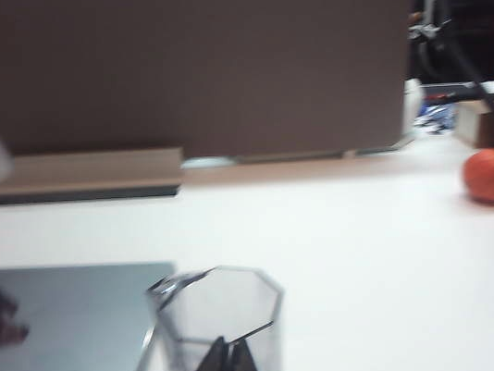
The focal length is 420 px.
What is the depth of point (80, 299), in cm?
41.5
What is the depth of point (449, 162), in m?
0.782
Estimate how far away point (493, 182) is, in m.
0.592
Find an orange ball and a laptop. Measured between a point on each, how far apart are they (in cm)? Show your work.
Orange ball: pixel (490, 175), depth ≈ 59.1 cm
Laptop: pixel (63, 332), depth ≈ 37.2 cm
Difference across the image ≈ 51.1 cm
Depth difference = 59.1 - 37.2 = 21.9 cm
Total distance = √(difference across the image² + depth difference²) = √(51.1² + 21.9²) = 55.6 cm
